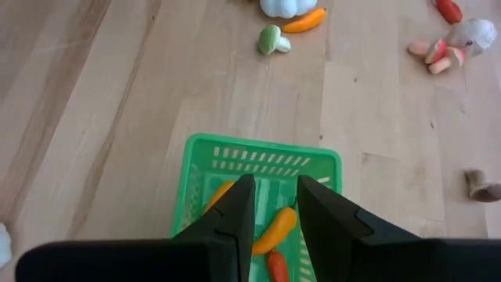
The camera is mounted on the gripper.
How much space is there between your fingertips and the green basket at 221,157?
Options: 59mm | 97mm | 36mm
97mm
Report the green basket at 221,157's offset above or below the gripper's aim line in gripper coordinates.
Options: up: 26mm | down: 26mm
down: 26mm
